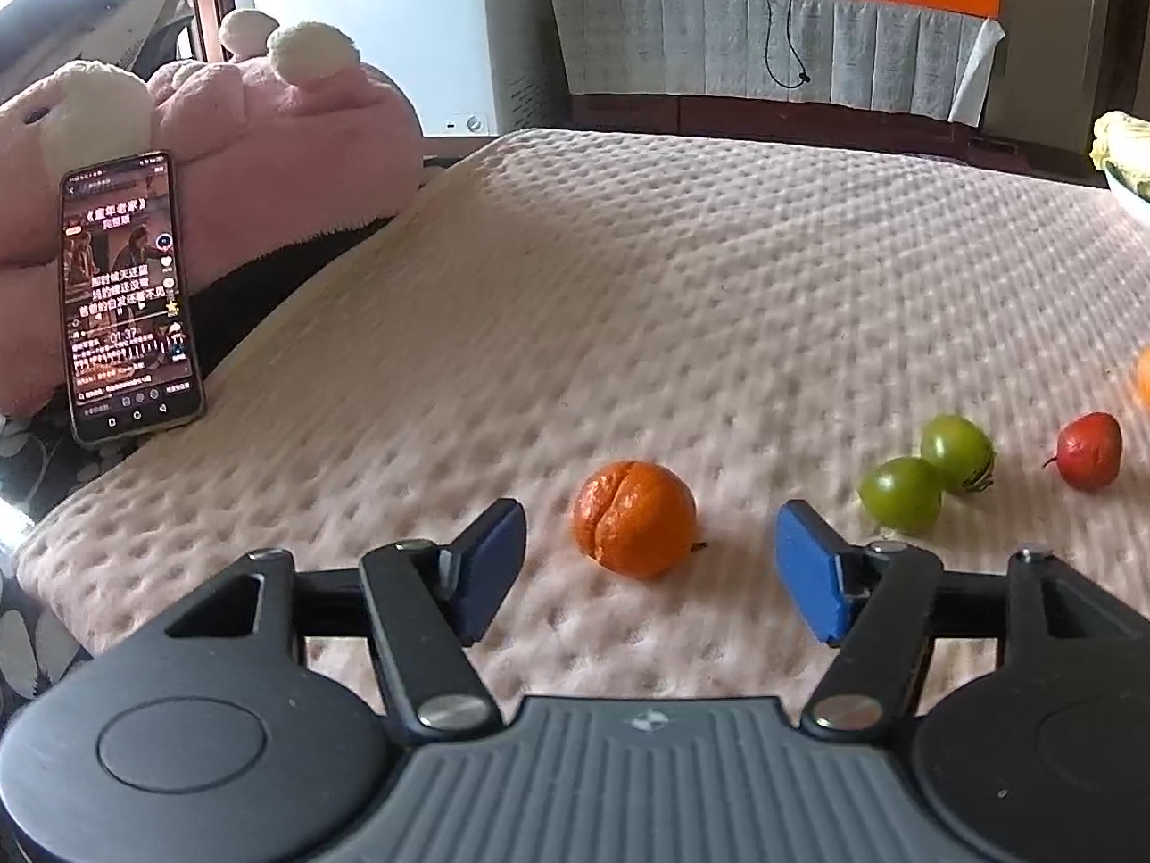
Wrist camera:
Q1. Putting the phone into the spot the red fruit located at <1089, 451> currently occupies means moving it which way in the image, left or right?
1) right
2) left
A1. 1

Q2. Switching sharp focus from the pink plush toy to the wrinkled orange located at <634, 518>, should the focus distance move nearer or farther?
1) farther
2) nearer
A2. 2

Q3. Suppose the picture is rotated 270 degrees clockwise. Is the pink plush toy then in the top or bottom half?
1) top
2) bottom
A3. 2

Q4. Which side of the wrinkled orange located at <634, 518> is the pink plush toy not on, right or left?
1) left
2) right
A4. 2

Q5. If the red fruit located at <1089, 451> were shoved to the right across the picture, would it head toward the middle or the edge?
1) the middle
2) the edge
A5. 2

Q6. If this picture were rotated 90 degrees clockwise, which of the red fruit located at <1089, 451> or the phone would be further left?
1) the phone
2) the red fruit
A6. 2

